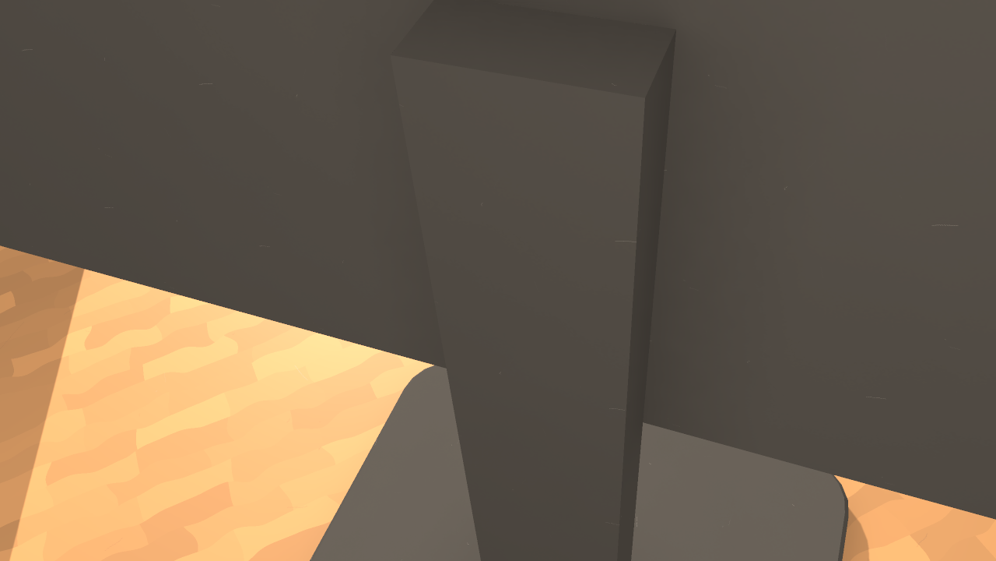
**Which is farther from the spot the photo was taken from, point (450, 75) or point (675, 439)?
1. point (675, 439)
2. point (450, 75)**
1

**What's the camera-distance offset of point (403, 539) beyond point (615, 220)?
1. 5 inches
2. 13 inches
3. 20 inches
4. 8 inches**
4

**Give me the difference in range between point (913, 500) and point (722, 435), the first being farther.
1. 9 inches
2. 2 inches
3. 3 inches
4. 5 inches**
4

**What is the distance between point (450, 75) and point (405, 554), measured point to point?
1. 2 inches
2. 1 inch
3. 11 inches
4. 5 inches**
3

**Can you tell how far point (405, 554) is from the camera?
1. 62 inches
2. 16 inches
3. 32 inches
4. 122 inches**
2

